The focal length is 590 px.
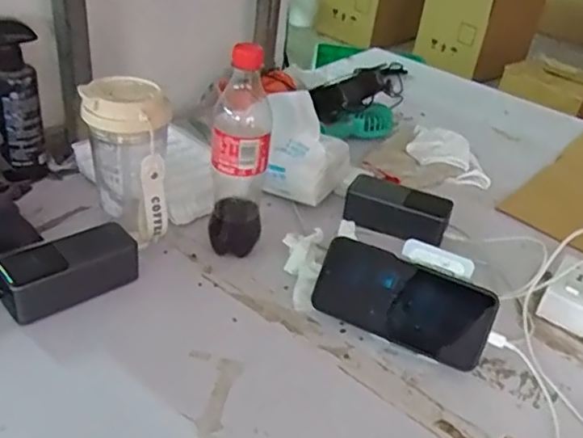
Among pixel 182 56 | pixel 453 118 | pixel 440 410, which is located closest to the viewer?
pixel 440 410

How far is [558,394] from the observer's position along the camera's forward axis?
1.871 feet

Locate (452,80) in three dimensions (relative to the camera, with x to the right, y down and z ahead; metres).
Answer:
(0.310, -0.267, 1.135)

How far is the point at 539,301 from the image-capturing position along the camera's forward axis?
0.66 metres

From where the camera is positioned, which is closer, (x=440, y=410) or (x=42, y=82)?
(x=440, y=410)

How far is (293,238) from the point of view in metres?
0.67

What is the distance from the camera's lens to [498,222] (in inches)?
32.34

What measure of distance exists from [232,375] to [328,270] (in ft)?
0.47

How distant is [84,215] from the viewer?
28.29 inches

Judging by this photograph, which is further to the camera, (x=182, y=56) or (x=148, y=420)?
(x=182, y=56)

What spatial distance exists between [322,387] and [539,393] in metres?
0.21

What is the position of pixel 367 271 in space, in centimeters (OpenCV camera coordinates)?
(7.7, 5.3, 59.6)

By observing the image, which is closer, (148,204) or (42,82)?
(148,204)

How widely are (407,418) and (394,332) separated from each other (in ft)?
0.31

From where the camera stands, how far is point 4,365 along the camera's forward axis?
52.0 centimetres

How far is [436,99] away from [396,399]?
0.71 m

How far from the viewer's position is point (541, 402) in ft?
1.84

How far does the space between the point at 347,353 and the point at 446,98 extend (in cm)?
66.4

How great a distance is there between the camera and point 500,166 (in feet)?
3.49

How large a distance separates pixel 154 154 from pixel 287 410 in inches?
11.07

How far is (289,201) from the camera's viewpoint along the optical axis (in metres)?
0.78

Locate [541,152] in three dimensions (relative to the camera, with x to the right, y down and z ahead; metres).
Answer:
(0.455, -0.121, 1.073)

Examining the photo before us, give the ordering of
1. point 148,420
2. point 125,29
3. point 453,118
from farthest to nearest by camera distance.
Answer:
point 453,118 > point 125,29 > point 148,420
